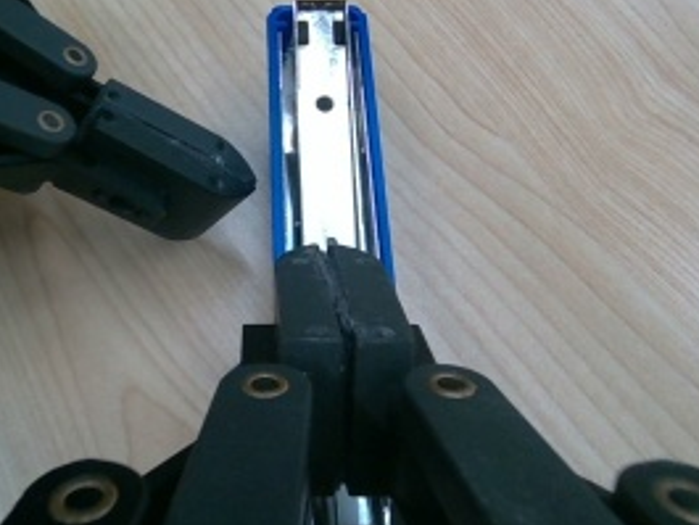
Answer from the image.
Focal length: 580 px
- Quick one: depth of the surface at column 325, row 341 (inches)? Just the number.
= 3.0
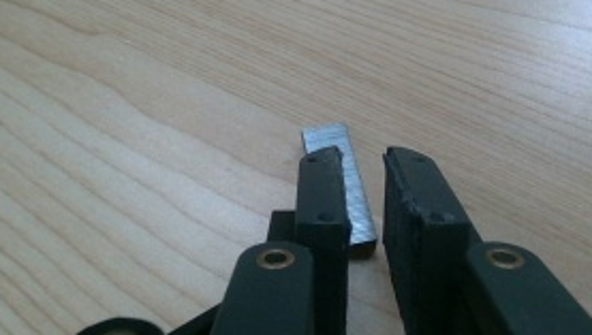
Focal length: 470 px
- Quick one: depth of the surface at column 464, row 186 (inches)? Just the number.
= 4.9
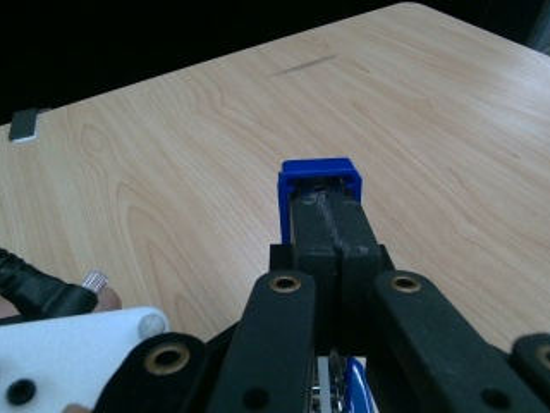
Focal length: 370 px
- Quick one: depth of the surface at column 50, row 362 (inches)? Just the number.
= 2.7
